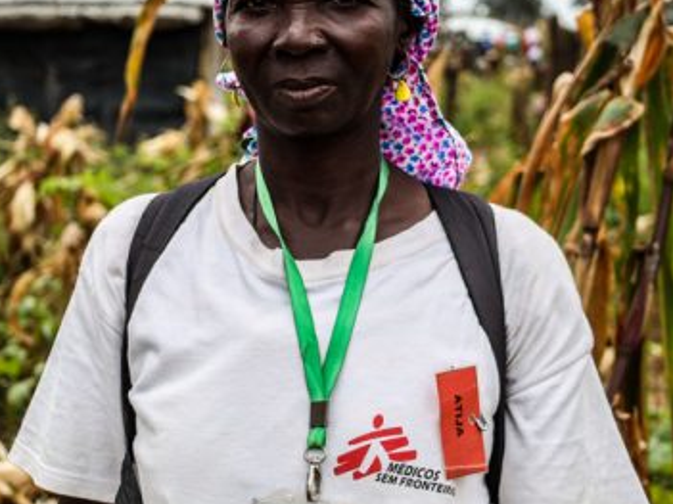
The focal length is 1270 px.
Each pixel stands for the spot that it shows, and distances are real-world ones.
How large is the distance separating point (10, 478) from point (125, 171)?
11.5 feet

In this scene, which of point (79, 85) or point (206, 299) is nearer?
point (206, 299)

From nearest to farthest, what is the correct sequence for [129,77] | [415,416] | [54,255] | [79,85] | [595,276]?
[415,416]
[595,276]
[129,77]
[54,255]
[79,85]

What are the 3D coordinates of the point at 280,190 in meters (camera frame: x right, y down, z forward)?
(-0.06, -0.06, 1.33)

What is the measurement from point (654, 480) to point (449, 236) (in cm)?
290

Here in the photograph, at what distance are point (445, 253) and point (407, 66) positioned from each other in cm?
22

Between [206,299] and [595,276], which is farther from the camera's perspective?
[595,276]

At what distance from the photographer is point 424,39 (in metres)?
1.34

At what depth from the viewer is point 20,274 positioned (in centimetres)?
498

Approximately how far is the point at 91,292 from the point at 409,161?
37 centimetres

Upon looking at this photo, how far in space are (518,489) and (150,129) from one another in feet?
32.1

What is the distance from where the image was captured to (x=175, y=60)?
10.6 m

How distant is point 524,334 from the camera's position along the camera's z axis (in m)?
1.25

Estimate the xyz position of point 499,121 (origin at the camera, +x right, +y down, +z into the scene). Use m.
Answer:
(1.65, -1.32, 12.96)

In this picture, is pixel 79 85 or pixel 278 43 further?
pixel 79 85

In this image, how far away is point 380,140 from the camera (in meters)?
1.39

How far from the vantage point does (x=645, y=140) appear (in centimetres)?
200

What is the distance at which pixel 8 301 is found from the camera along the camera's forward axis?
4469 mm

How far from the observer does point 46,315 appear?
4326 millimetres

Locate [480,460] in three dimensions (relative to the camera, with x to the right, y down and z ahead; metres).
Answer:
(0.13, 0.20, 1.20)

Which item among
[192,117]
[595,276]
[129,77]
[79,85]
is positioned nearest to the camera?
[595,276]

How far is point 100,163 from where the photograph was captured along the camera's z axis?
21.0 ft

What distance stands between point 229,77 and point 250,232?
18 centimetres
